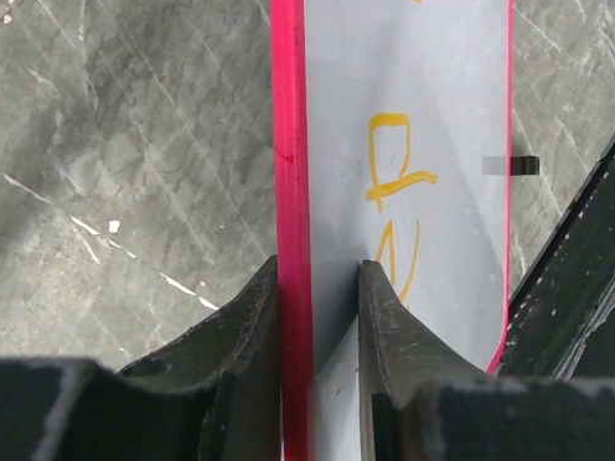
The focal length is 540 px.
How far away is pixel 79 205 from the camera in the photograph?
0.308m

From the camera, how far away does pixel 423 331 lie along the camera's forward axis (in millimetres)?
93

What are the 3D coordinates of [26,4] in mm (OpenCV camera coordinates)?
(-148, -120, 288)

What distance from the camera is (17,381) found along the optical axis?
0.036m

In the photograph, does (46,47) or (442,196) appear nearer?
(442,196)

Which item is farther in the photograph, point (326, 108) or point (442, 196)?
point (442, 196)

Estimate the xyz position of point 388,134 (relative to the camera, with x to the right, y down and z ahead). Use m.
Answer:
(0.025, -0.029, 0.159)

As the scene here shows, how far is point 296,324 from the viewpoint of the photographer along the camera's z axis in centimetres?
12.0

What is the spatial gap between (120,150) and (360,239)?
8.23 inches

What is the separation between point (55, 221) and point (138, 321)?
0.241 feet

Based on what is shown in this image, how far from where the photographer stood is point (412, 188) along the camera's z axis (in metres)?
0.178

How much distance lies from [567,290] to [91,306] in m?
0.334

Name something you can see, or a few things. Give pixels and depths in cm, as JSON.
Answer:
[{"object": "lettering", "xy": [396, 161], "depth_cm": 16.5}]

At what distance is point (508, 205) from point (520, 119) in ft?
0.250

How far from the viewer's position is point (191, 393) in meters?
0.060

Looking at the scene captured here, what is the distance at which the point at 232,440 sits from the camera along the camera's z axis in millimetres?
79

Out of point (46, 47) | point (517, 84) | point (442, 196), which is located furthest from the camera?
point (517, 84)

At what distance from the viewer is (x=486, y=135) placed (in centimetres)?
27.3
